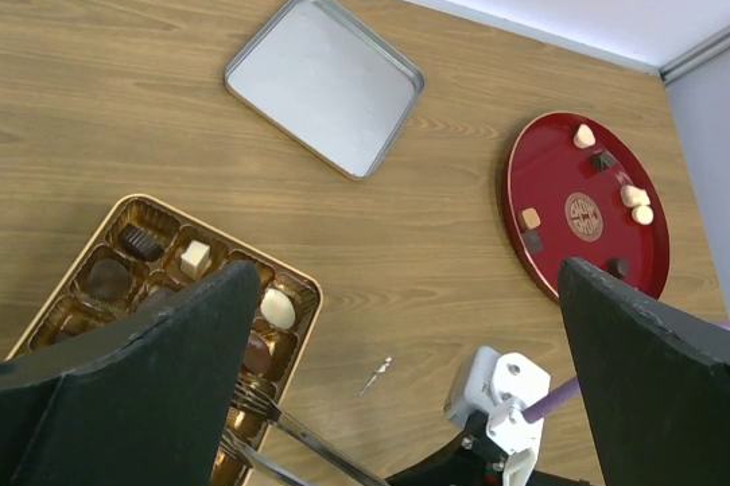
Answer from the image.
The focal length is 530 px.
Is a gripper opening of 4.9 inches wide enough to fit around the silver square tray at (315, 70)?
No.
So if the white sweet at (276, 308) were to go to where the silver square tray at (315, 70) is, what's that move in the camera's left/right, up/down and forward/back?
0.4 inches to the right, 9.6 inches up and 5.4 inches forward.
